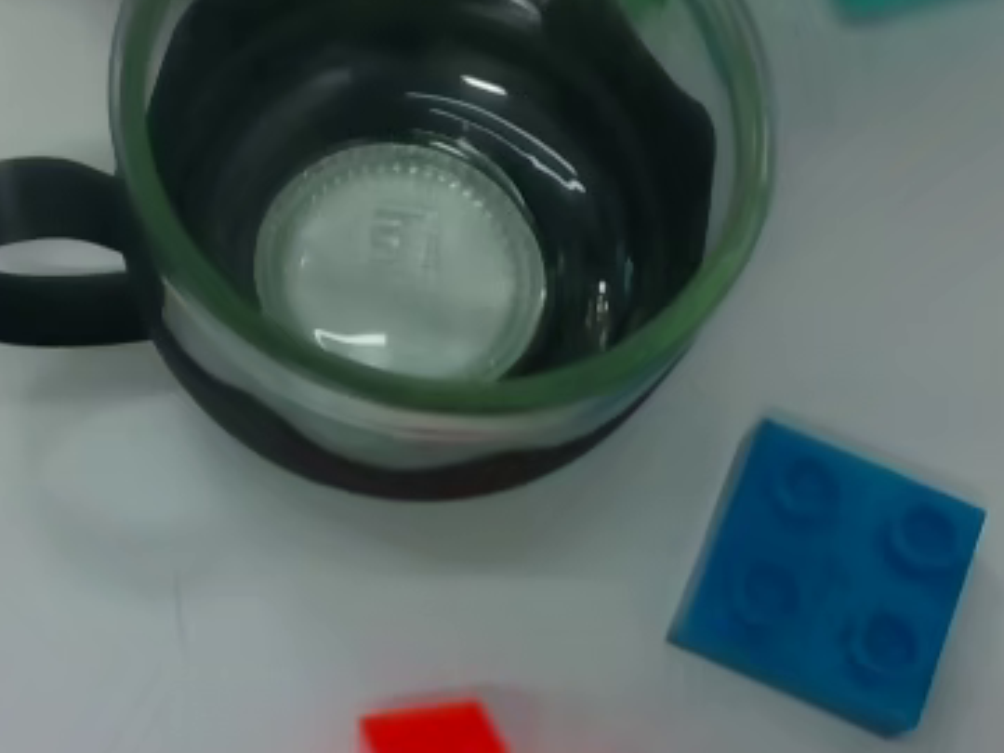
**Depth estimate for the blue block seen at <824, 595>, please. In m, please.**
0.217 m

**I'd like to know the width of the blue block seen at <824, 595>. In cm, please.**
3.1 cm

